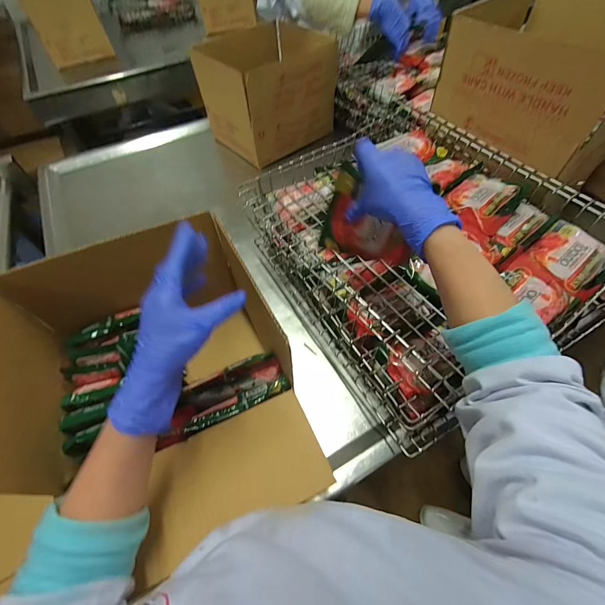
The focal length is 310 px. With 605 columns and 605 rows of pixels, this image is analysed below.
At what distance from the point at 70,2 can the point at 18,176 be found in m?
0.756

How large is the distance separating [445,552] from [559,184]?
596 millimetres

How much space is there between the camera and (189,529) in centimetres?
32.4

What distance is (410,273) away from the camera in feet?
1.619

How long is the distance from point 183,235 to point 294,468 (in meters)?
0.288

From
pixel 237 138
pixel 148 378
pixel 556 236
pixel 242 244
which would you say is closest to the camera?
pixel 148 378

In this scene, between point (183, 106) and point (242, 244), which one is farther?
point (183, 106)

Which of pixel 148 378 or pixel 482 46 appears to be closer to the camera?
pixel 148 378

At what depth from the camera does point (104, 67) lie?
1.326 metres

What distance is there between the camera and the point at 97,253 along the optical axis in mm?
434

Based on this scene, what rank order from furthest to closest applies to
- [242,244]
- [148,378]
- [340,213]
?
[242,244]
[340,213]
[148,378]

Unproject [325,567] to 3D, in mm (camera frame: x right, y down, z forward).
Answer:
(15, 180, 210)

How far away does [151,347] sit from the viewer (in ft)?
0.911

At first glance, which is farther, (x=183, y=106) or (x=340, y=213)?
(x=183, y=106)

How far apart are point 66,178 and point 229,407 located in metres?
0.900

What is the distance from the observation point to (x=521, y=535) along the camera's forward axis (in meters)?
0.173

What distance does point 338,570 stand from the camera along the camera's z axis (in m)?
0.204

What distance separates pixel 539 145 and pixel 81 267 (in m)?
0.750

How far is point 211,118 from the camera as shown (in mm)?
916

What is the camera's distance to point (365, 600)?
0.179 metres

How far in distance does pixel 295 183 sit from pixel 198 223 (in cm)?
25.2

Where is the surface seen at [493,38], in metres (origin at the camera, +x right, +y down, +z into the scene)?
(0.309, -0.427, 0.500)

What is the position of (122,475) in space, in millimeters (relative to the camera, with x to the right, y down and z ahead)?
(-155, 149, 266)
